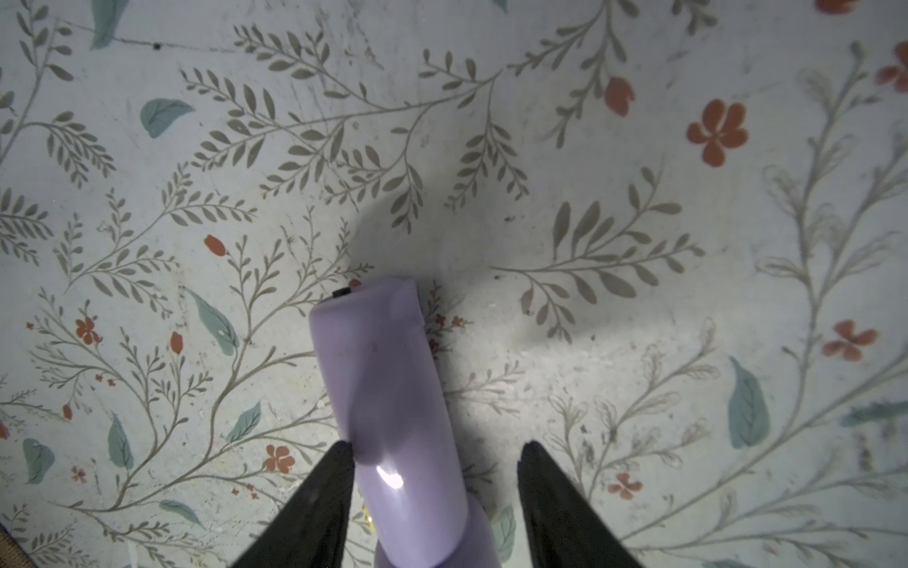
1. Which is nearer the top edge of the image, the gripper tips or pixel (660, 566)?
The gripper tips
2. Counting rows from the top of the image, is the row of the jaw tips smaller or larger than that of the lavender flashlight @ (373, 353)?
Larger
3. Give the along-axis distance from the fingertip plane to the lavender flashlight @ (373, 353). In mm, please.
Roughly 16 mm
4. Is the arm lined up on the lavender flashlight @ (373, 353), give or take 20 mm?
No
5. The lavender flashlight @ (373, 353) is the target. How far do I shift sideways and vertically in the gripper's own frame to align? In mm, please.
22 mm to the left, 24 mm up
